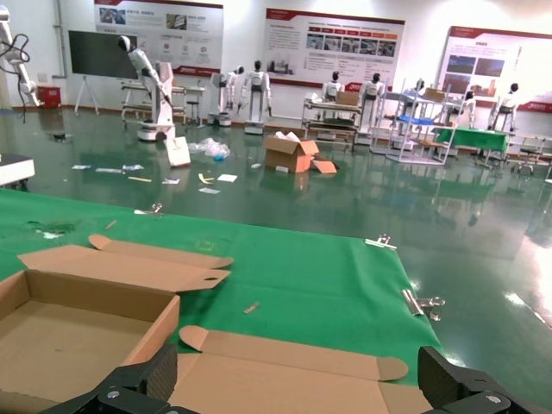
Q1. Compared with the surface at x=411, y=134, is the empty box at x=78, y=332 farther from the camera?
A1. No.

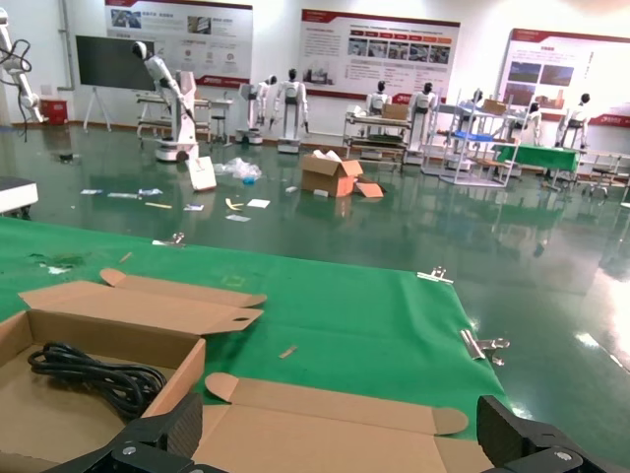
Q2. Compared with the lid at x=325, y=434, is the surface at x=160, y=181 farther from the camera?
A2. Yes.

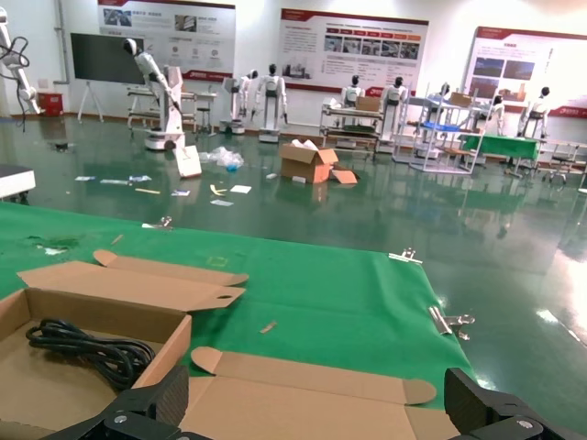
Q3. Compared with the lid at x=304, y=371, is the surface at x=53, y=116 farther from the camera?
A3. Yes.

